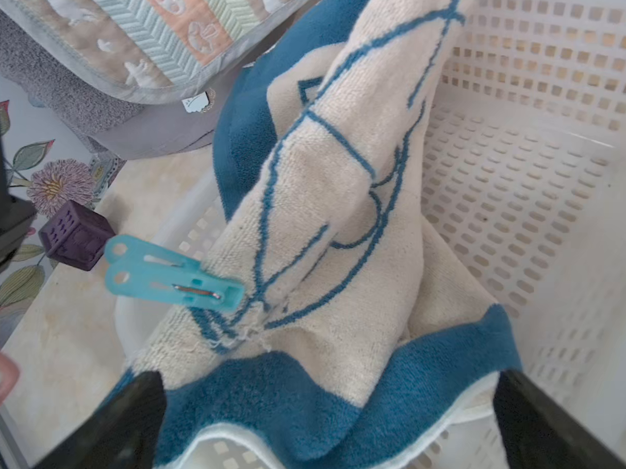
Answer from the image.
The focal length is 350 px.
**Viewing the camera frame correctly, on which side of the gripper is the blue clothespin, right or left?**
Left

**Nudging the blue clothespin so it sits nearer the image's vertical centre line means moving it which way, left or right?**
Right

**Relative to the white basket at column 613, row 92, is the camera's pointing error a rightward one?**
No

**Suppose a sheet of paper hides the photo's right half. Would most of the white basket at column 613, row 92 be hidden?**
Yes

